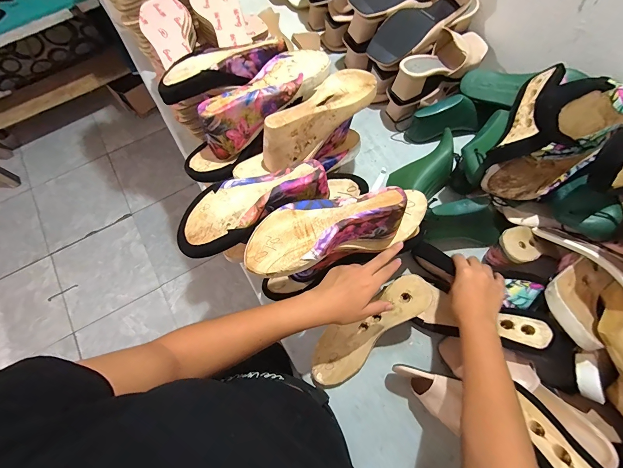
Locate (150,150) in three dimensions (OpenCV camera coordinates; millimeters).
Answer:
(-864, -445, 1627)

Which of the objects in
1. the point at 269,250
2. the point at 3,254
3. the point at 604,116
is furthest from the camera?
the point at 3,254

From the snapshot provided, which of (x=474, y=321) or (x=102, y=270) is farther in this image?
(x=102, y=270)

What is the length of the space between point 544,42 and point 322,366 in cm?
72.8

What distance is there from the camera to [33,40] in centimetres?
150.2

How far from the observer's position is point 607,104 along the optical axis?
399 mm

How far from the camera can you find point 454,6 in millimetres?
629

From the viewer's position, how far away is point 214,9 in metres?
0.59

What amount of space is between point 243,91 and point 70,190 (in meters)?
1.64

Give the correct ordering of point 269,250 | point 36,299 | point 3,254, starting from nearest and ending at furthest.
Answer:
point 269,250 → point 36,299 → point 3,254

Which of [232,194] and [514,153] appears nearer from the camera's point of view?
[232,194]

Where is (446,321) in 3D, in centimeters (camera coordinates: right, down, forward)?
(23.3, 15.0, 52.3)

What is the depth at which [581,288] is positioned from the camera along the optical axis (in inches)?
18.89

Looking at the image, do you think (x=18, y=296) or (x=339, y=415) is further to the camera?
(x=18, y=296)

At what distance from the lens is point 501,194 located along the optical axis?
1.670 feet

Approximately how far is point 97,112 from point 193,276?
1.21m

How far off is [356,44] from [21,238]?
1868 millimetres

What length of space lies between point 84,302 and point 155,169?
2.341ft

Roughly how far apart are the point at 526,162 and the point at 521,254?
0.483ft

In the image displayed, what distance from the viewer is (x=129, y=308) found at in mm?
1391

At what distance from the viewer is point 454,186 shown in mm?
610

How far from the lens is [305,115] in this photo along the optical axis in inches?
17.93

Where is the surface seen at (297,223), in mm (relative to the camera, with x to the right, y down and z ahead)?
(-17, -13, 376)
